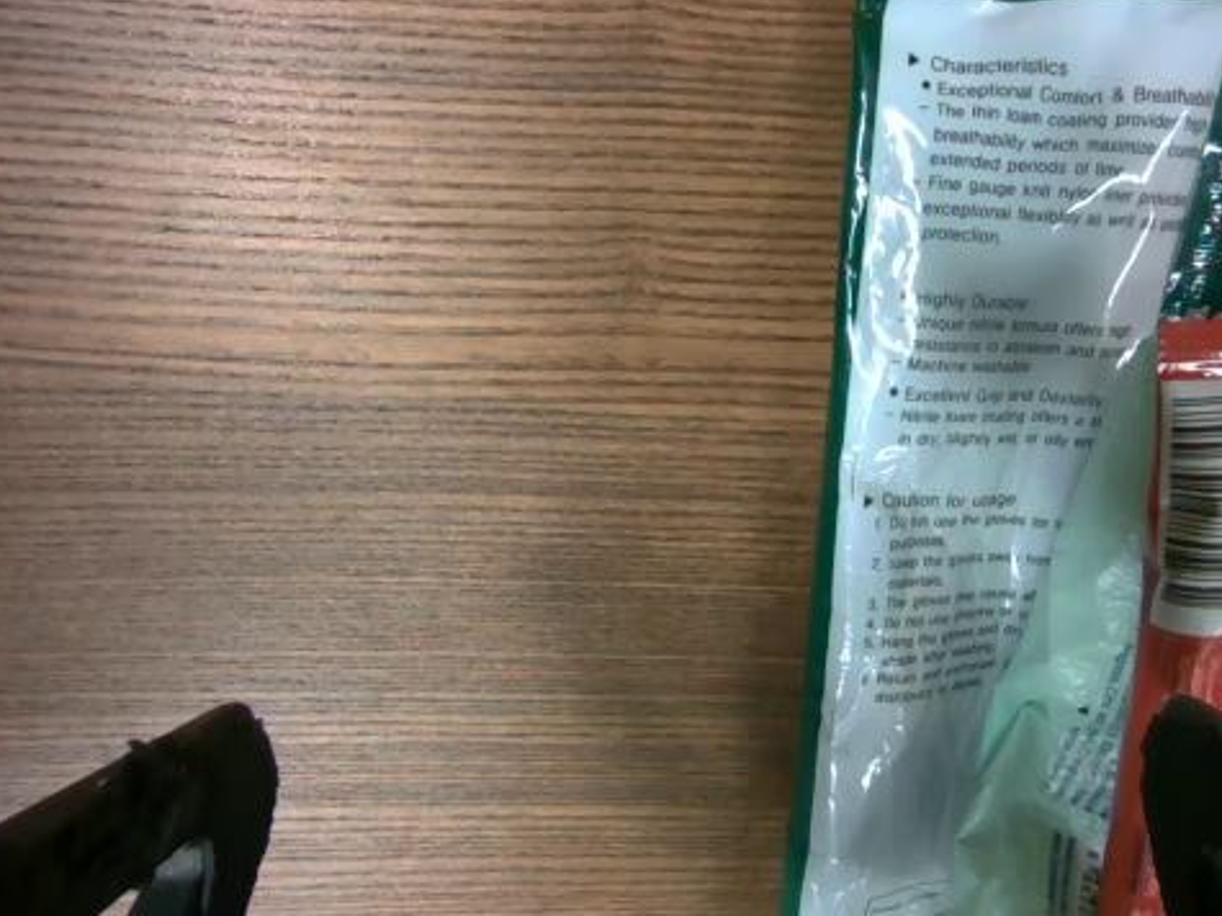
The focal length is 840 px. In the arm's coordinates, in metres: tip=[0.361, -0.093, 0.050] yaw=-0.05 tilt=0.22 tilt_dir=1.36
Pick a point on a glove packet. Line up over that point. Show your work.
Glove packet: at (1017, 376)
Where the gripper would land: (695, 561)
Gap right in the picture ≈ 0.051 m
Gap up in the picture ≈ 0.037 m
Picture right, in the arm's axes = (cos(yaw), sin(yaw)) = (cos(-0.05), sin(-0.05)) = (0.999, -0.050)
Picture up, in the arm's axes = (-sin(yaw), cos(yaw)) = (0.050, 0.999)
Move = gap right × picture right + gap up × picture up = 0.051 × (0.999, -0.050) + 0.037 × (0.050, 0.999) = (0.053, 0.034) m
New position = tip + move = (0.361, -0.093) + (0.053, 0.034) = (0.414, -0.059) m
Distance to move = √(0.053² + 0.034²) = 0.063 m
Lined up before the move (within 0.02 m)? 0.063 ≥ 0.02, so no
